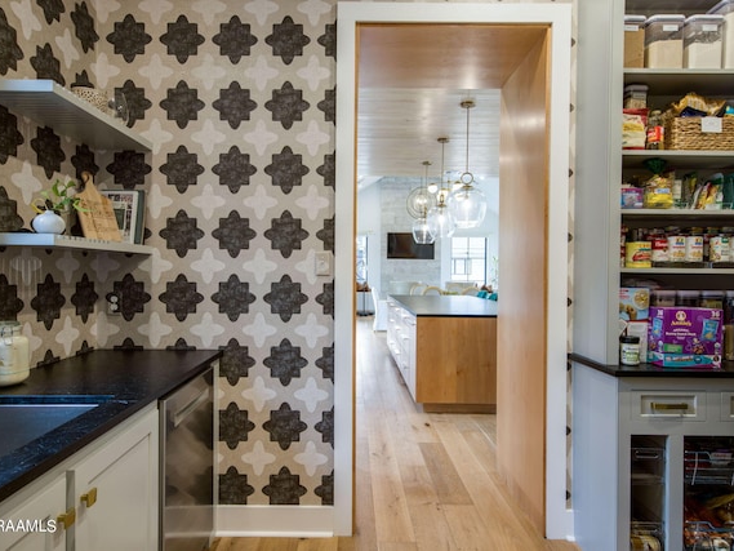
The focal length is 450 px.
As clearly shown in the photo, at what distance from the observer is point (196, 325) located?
2.10 metres

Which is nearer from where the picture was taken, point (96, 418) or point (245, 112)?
point (96, 418)

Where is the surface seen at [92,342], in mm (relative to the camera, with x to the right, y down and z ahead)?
(-1280, 312, 2057)

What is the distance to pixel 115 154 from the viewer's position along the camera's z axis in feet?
6.85

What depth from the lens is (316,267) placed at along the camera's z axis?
6.92 ft

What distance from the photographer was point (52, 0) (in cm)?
178

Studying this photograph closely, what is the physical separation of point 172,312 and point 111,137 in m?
0.81

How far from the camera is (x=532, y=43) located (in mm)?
2231

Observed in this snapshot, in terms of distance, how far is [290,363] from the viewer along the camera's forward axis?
2120mm

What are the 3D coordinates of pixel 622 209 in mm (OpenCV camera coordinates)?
(1050, -271, 1882)

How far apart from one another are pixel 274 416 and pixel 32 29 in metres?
1.85

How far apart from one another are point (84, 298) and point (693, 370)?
2.57m

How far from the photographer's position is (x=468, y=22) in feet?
6.77

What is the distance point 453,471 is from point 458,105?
291 cm

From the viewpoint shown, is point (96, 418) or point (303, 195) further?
point (303, 195)

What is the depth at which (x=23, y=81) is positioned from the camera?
1.37m

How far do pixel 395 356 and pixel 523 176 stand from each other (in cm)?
345

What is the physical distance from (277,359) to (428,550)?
1.09 m

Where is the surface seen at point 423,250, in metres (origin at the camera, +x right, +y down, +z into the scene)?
(1.49, -0.65, 11.93)

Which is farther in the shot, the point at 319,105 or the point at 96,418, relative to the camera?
the point at 319,105

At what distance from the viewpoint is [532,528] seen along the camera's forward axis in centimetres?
220
